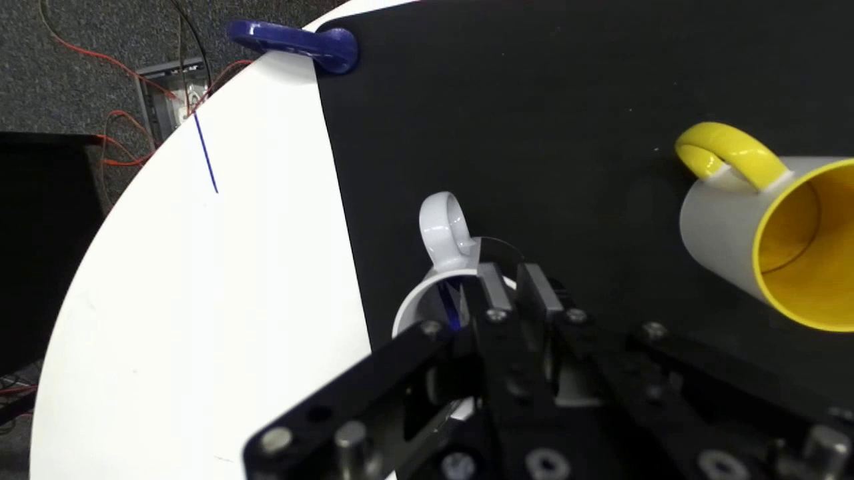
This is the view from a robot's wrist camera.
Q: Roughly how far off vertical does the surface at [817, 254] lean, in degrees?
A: 3
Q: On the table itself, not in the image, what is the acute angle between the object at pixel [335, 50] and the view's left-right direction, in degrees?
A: 3
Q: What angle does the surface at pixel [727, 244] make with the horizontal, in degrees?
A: 89
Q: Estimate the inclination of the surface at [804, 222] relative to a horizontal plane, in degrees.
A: 7
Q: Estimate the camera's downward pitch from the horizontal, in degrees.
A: 75
